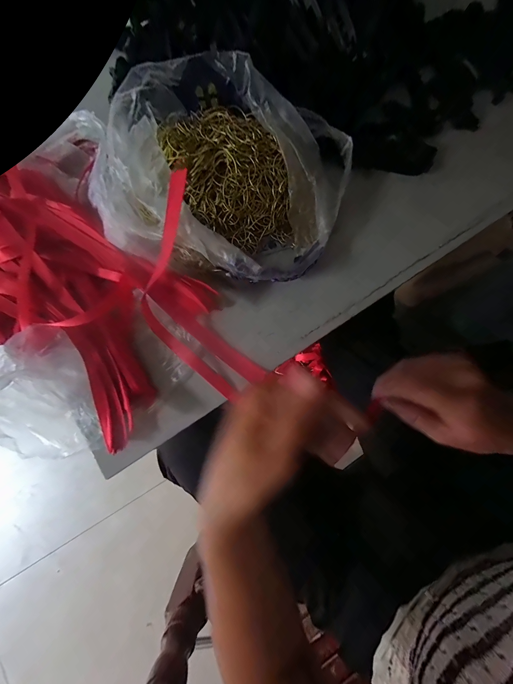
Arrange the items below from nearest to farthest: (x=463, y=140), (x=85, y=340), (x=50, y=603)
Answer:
(x=85, y=340)
(x=463, y=140)
(x=50, y=603)

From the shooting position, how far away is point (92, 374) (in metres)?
0.26

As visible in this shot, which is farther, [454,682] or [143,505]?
[143,505]

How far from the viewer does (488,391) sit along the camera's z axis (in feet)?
0.64

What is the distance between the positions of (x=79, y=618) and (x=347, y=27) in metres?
1.30

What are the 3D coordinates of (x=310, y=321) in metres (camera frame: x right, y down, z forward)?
(0.061, -0.023, 0.295)

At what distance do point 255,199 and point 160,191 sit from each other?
0.10m

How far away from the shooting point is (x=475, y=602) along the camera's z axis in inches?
8.25

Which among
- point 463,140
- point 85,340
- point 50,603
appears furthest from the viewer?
point 50,603

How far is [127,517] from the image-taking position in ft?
2.86

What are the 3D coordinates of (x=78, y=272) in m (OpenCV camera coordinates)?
(-0.195, -0.076, 0.284)

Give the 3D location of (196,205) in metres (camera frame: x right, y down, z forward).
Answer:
(-0.063, -0.142, 0.271)

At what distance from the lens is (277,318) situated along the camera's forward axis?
0.958ft

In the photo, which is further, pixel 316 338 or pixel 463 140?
pixel 463 140

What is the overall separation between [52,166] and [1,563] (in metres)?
1.03

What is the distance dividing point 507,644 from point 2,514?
1.17m

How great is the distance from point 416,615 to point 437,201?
0.47m

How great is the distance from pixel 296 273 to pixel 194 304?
0.12 m

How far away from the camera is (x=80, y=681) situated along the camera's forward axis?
0.65 metres

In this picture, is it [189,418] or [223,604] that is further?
[189,418]

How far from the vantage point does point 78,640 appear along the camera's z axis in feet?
2.26

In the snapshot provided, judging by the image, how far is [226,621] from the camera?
19.6cm

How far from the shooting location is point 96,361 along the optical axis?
265mm
